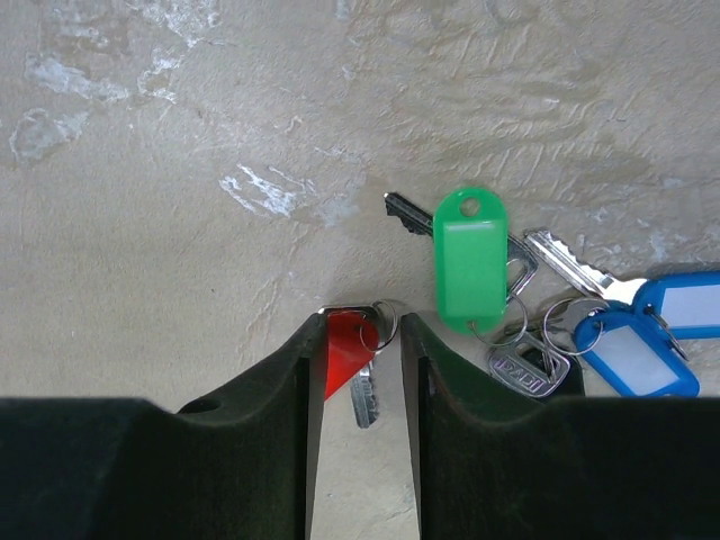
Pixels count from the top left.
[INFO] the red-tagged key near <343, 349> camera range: 5.8 in
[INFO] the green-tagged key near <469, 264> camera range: 5.4 in
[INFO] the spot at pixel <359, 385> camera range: 6.5 in
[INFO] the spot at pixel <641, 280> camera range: 5.3 in
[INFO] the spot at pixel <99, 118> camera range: 5.5 in
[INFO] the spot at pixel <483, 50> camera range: 4.7 in
